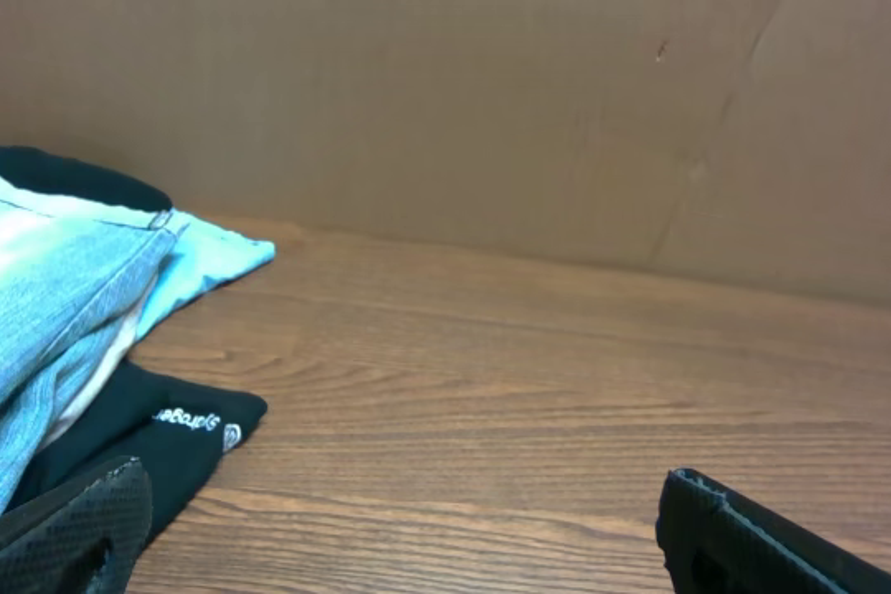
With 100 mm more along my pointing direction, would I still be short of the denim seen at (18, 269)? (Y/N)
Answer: Y
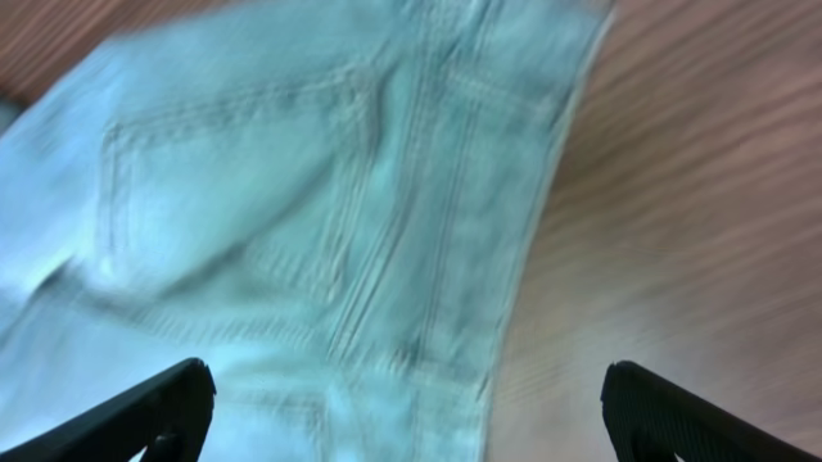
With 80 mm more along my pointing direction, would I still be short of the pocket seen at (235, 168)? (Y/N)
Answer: Y
